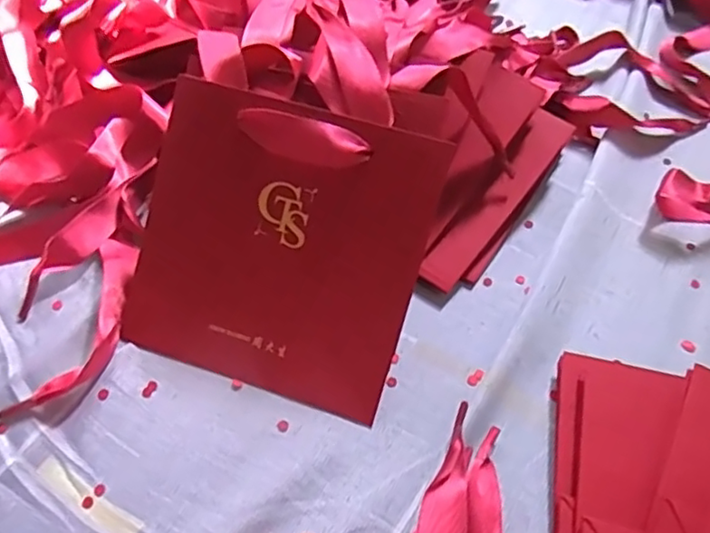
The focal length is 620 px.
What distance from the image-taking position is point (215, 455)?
290 millimetres

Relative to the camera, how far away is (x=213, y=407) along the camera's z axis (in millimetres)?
305

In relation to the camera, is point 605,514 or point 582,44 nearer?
point 605,514

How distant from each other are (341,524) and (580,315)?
17.2 centimetres

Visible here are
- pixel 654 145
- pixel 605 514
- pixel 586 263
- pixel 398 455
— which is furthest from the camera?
pixel 654 145

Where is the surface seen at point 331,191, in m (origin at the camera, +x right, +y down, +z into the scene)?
(-0.011, -0.036, 0.296)

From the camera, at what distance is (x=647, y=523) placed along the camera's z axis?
0.262m

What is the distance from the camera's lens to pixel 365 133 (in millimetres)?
290

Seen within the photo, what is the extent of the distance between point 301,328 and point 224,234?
0.198 ft

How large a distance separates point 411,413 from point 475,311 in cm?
7.3

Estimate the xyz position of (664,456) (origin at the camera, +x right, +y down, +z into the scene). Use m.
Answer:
(0.133, 0.082, 0.277)

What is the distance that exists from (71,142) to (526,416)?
31.2 centimetres

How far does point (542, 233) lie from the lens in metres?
0.388

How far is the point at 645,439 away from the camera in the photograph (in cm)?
28.3

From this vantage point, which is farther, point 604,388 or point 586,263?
point 586,263

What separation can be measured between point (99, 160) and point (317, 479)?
220mm

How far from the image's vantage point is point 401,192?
0.295 metres

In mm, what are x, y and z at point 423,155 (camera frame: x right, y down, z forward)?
(32, -52, 292)

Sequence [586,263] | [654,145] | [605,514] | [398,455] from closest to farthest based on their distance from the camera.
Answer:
1. [605,514]
2. [398,455]
3. [586,263]
4. [654,145]

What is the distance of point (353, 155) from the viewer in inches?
11.43

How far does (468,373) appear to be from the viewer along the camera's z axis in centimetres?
32.5

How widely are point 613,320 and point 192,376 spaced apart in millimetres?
230

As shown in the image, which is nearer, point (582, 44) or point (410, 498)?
point (410, 498)
